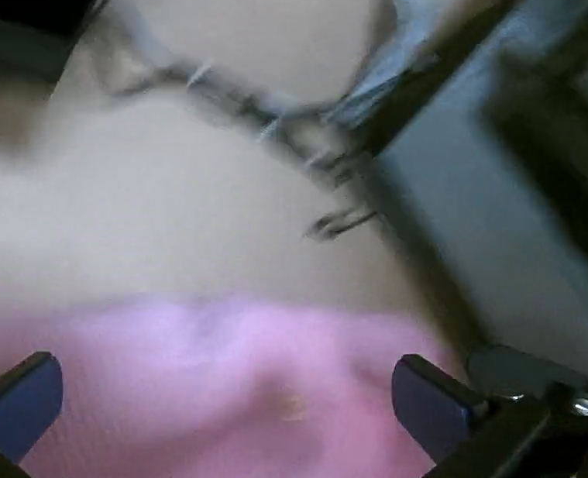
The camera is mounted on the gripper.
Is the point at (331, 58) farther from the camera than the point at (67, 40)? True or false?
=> True
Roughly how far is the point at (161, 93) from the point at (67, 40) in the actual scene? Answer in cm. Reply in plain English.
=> Straight line: 22.9 centimeters.
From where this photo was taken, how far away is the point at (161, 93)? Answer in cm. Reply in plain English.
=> Maybe 41.0 centimeters.
